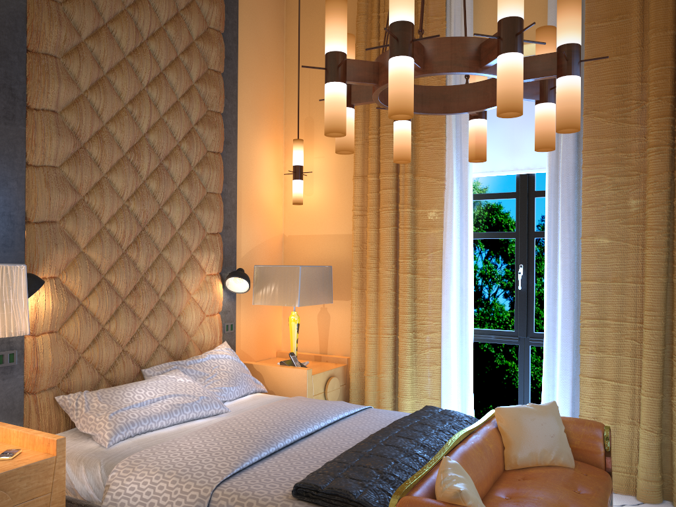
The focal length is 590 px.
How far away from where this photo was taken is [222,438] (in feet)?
9.22

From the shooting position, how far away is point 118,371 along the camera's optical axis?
11.4 ft

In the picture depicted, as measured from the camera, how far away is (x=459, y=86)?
2701 millimetres

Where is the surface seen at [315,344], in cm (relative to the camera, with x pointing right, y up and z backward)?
(-19, -67, -496)

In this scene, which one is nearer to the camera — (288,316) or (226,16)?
(226,16)

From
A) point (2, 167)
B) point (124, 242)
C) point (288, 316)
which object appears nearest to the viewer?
point (2, 167)

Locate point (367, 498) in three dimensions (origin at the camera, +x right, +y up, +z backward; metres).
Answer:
(0.11, -0.86, -2.16)

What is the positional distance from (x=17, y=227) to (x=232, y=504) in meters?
1.78

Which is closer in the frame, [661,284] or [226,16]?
[661,284]

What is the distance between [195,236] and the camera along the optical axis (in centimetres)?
402

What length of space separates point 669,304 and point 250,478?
272 centimetres

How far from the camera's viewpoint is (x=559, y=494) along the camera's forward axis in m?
2.64

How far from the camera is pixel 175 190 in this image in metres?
3.90

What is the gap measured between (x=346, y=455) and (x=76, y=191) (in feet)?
6.71

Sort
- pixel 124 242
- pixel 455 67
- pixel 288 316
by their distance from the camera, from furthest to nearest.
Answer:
pixel 288 316 > pixel 124 242 > pixel 455 67

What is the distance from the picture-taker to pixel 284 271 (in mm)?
4287

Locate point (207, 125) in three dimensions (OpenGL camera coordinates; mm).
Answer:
(-918, 986, -4121)

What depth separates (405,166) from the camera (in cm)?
435

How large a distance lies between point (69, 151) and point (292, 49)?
8.24ft

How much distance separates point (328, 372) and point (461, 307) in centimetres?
111

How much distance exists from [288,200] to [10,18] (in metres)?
2.57

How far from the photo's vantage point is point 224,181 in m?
4.35

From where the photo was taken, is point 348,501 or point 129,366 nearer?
point 348,501
